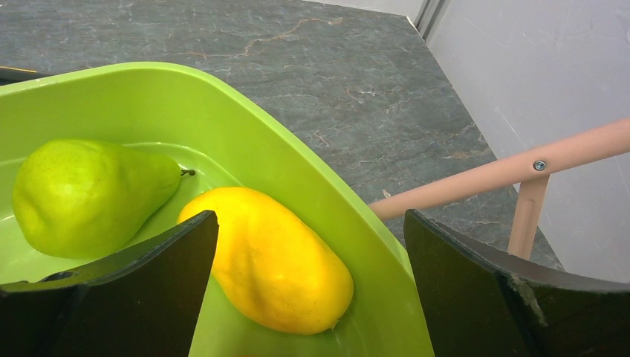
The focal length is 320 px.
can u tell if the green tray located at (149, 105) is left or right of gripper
Left.
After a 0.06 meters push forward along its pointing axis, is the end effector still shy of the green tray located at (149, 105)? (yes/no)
Yes.
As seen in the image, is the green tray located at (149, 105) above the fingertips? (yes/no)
Yes.
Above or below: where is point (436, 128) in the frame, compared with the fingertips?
Above.
